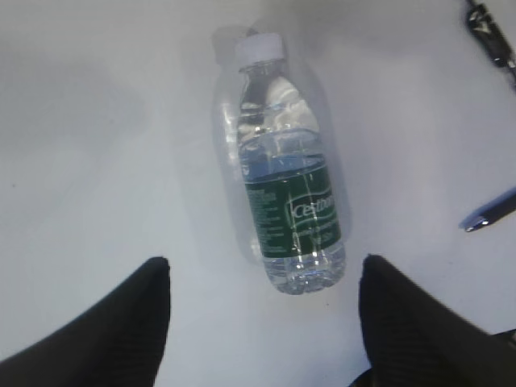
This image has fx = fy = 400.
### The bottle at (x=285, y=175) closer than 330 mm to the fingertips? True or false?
True.

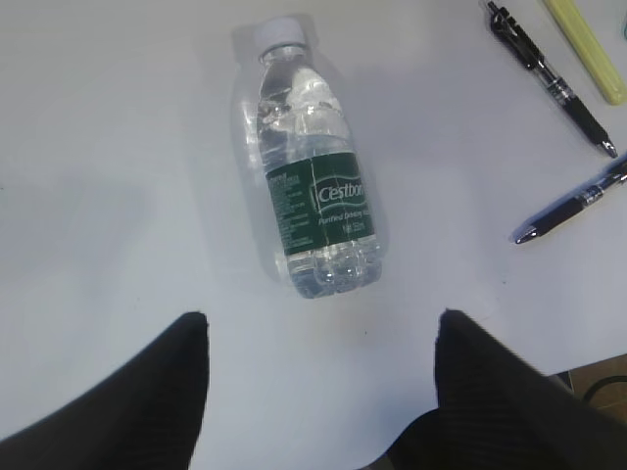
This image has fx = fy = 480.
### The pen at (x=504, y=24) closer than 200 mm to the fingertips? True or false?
False.

